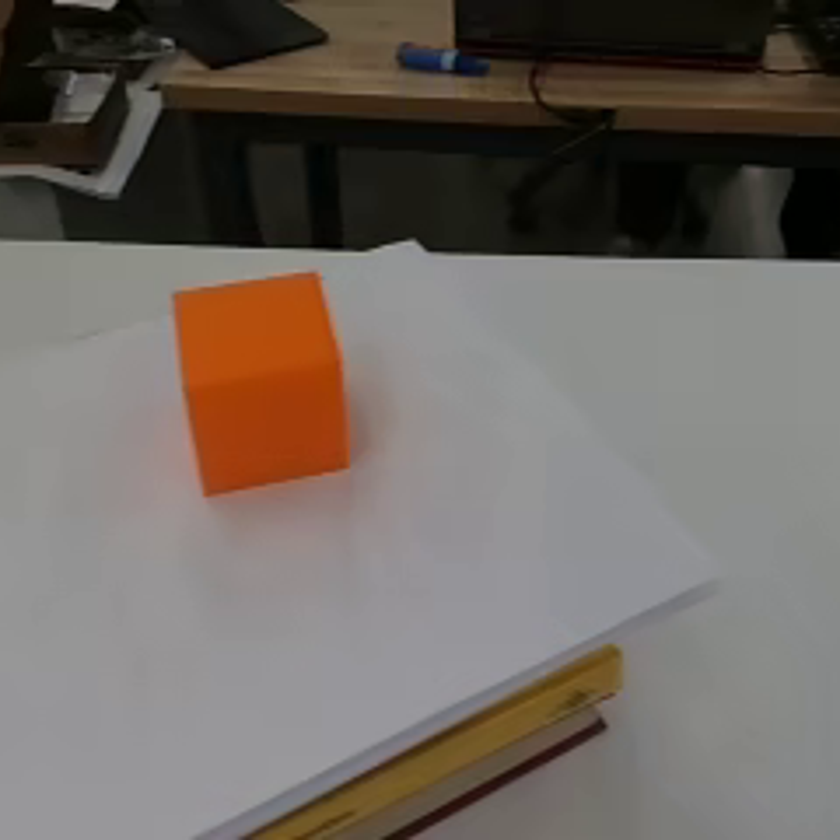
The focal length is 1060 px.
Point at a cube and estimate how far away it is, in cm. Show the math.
Position in the image: (260, 379)
Edge pixels: (249, 280), (278, 481)
Apparent size = sqrt((278 - 249)**2 + (481 - 280)**2) = 203 px
Real size ~ 7.0 cm
Depth = focal length * real size / apparent size = 1060 * 7.0 / 203 = 36.6 cm
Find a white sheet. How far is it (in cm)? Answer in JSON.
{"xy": [313, 593], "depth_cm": 32.7}
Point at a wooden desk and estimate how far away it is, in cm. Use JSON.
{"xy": [575, 96], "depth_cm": 121.5}
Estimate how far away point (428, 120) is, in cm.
123.9
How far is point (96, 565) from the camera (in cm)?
33.8
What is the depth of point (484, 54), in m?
1.288
